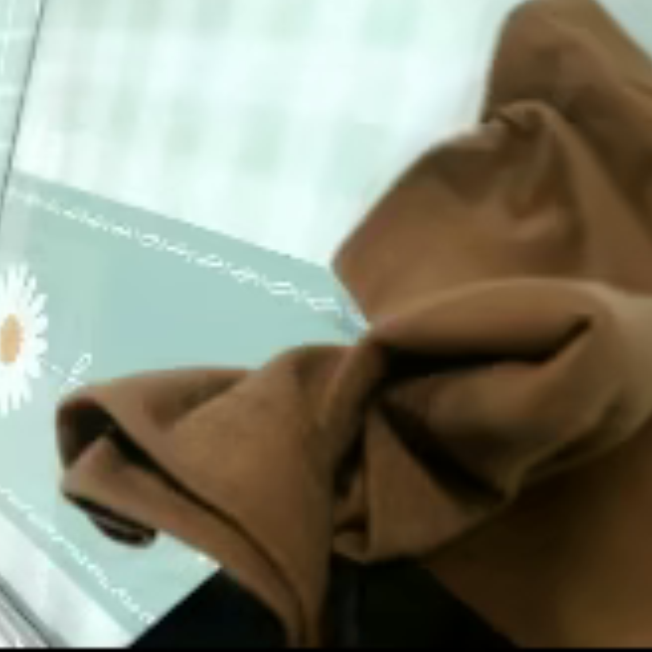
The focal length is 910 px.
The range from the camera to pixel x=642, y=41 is 371 mm.
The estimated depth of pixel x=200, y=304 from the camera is 551 mm.
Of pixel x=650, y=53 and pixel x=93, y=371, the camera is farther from pixel x=93, y=371.
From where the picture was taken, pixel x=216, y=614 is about 140 mm away.
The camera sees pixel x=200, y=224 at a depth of 563 mm.
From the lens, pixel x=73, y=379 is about 650 mm away.
